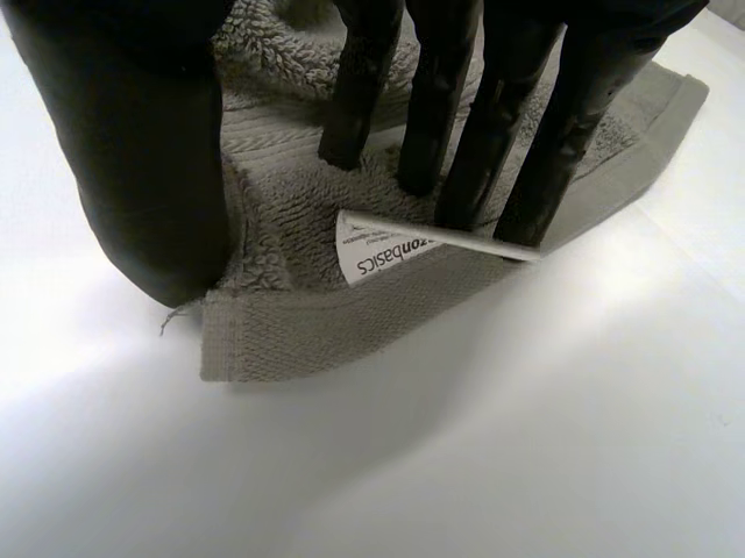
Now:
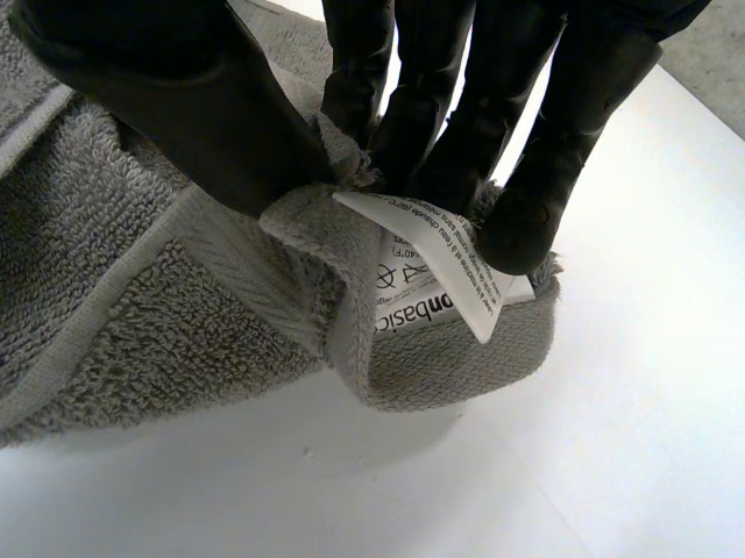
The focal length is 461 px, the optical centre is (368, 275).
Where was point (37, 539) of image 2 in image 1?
[533, 461]
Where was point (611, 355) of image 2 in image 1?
out of view
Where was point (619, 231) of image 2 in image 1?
out of view
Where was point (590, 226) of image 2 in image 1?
out of view
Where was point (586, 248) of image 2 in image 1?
out of view
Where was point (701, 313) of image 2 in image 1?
out of view
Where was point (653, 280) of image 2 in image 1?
out of view
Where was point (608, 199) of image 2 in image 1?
out of view
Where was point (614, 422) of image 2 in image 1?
out of view
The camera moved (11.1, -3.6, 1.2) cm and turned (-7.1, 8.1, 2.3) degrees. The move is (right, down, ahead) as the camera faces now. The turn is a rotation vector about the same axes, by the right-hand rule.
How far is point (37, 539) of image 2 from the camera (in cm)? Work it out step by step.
Same point in image 1: (533, 461)
Lens distortion: small
Without the rotation = (533, 461) rotated by (7.1, -8.1, -2.3) degrees = (463, 387)
Shift in x = 463 - 37 = 426 px
Pixels from centre = 463 - 368 = 95 px
Depth = (focal length * move right - pixels from centre * move ahead) / shift = (461 * 11.1 - 95 * 1.2) / 426 = (5117.1 - 114) / 426 = 5003.1 / 426 = 11.7 cm
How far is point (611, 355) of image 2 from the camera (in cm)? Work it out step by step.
Same point in image 1: out of view, so can't triangulate
Depth by eye: about 22.9 cm
